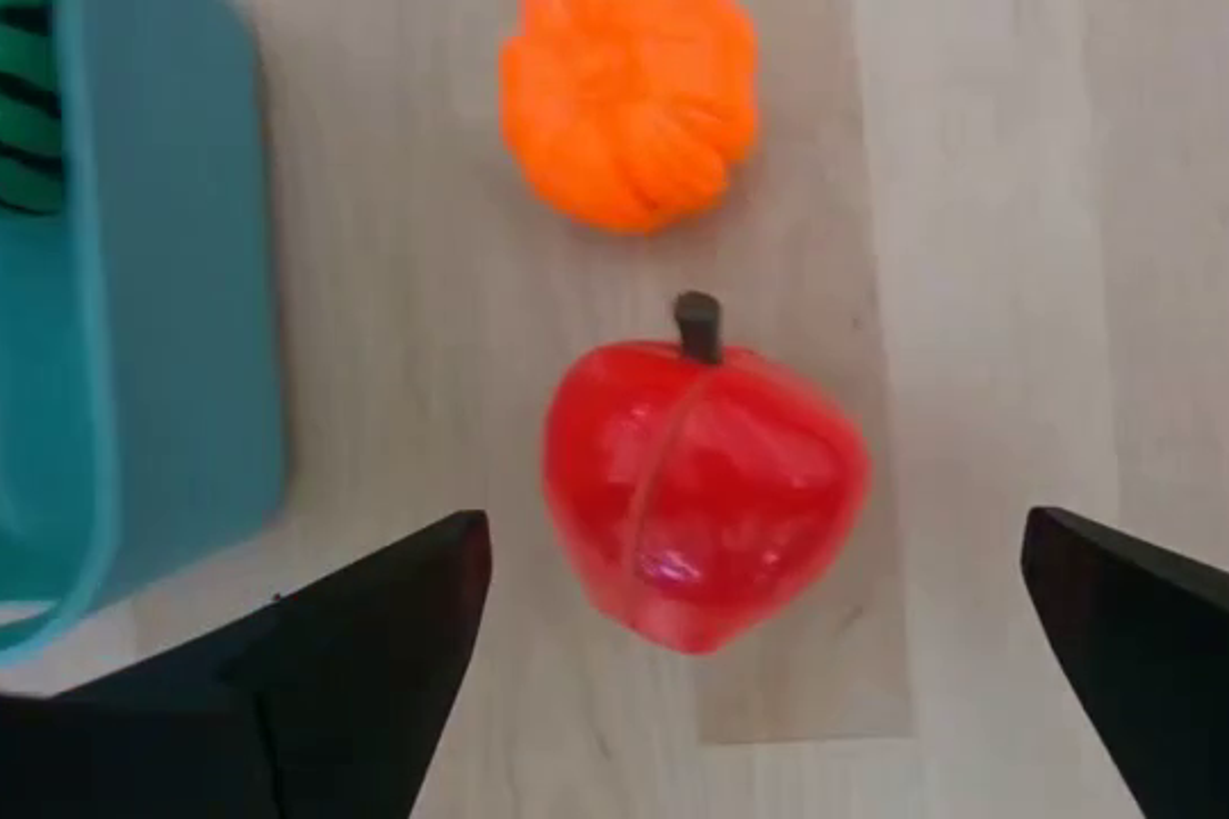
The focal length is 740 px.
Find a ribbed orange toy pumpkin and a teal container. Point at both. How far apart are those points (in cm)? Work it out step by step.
Ribbed orange toy pumpkin: at (627, 69), depth ≈ 12.6 cm
Teal container: at (117, 376), depth ≈ 12.4 cm
Gap in the image plane ≈ 10.1 cm
Depth gap = 12.6 - 12.4 = 0.2 cm
Straight-line distance = √(gap in the image plane² + depth gap²) = √(10.1² + 0.2²) = 10.1 cm
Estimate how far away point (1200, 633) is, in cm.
7.3
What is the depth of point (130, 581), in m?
0.126
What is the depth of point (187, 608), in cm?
18.0
